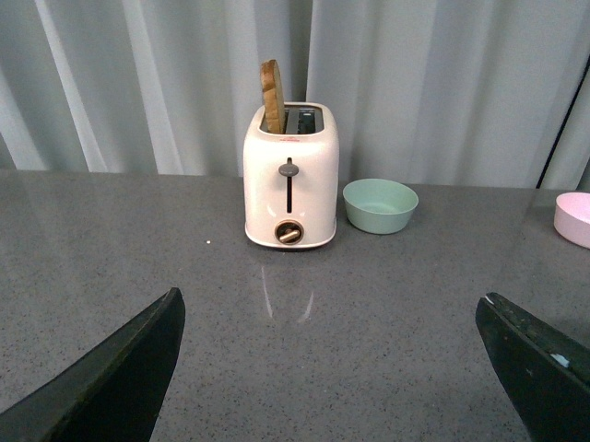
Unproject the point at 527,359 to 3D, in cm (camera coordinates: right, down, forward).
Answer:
(5.1, 2.9, 8.0)

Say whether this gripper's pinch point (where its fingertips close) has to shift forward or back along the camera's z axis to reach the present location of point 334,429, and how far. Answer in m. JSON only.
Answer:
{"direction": "forward", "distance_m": 0.211}

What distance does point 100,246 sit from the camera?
0.544 m

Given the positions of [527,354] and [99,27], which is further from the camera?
[99,27]

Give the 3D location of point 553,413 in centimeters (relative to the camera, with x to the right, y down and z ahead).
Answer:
(5.3, 3.8, 7.5)

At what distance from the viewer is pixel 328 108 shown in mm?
660

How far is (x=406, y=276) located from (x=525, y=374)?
0.423 meters

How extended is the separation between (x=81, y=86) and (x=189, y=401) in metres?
0.595

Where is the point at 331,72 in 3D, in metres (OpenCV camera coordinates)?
(0.063, -0.263, 0.626)

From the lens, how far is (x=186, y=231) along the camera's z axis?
58.0cm

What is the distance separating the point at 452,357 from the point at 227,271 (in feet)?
0.951

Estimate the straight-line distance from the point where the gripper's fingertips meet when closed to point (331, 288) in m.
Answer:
0.374

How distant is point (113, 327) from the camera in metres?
0.409

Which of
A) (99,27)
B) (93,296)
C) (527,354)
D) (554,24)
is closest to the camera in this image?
(527,354)

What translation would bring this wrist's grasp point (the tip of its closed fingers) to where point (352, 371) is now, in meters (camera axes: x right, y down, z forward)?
(0.048, 0.123, 0.261)

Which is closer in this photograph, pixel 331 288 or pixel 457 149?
pixel 331 288

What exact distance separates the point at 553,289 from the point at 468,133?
33.6cm

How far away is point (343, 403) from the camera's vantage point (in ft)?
1.093

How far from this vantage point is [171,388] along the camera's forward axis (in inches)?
13.58

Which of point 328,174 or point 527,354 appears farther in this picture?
point 328,174

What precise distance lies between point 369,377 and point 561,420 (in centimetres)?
30.6

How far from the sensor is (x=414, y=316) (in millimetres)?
429

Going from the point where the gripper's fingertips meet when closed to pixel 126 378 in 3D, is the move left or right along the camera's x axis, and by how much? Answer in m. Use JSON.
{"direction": "left", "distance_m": 0.042}

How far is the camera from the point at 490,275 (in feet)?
1.634

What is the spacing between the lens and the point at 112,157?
747mm

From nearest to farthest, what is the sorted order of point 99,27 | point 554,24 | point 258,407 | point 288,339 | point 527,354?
point 527,354
point 258,407
point 288,339
point 554,24
point 99,27

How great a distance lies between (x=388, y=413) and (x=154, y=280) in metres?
0.322
